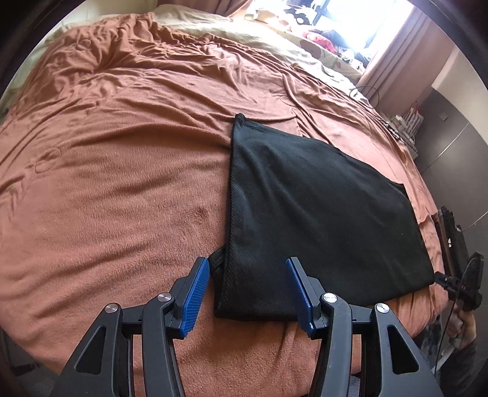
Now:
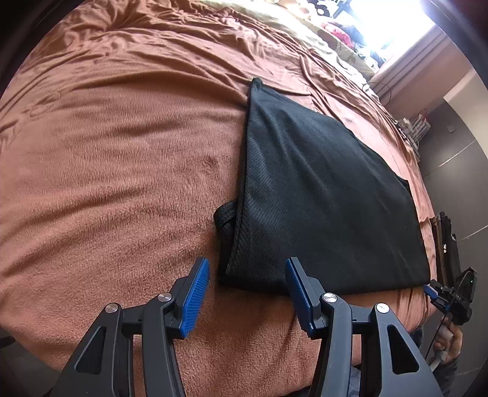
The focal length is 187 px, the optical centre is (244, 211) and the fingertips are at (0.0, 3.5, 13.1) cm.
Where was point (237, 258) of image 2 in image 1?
[226, 297]
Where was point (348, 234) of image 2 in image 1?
[336, 259]
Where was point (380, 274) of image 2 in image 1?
[373, 288]
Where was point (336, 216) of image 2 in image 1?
[324, 244]
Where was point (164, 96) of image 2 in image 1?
[154, 150]
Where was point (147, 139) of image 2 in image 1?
[145, 196]
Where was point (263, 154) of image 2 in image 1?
[246, 197]
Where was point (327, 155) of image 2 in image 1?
[312, 183]
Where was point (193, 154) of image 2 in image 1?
[185, 207]
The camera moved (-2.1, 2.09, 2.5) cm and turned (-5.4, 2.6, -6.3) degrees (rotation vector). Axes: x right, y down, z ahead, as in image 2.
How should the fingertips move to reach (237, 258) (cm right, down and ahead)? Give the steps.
In image 1: (226, 297)
Lens distortion: small
With the camera's turn undone = (226, 297) rotated by (5.4, -2.6, 6.3) degrees = (210, 274)
Shift in x = 210 − 237 = -27 px
Pixels from centre = 210 − 244 = -34 px
Depth = (focal length × move right − pixels from centre × move ahead) ÷ shift = (187 × (-2.1) − (-34) × 2.5) ÷ (-27) = (-392.7 − (-85)) ÷ (-27) = -307.7 ÷ (-27) = 11.4 cm
Right of the camera = (x − centre x) × depth ÷ focal length = (237 − 244) × 11.4 ÷ 187 = -0.4 cm
Down from the camera = (y − centre y) × depth ÷ focal length = (258 − 211) × 11.4 ÷ 187 = 2.9 cm
Offset = (right, down, depth) − fingertips = (-0.4, 2.9, 11.4) − (0.0, 3.5, 13.1) = (-0.4, -0.6, -1.7) cm
Is that point where the fingertips would close? yes
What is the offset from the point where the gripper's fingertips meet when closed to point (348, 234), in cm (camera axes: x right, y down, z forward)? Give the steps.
In image 1: (336, 259)
Lens distortion: too large to triangulate
Estimated depth ≈ 17.5 cm
Right of the camera ≈ 10.9 cm
Down from the camera ≈ 2.5 cm
Offset = (right, down, depth) − fingertips = (10.9, 2.5, 17.5) − (0.0, 3.5, 13.1) = (10.9, -1.0, 4.4) cm
Is that point where the fingertips would close? no
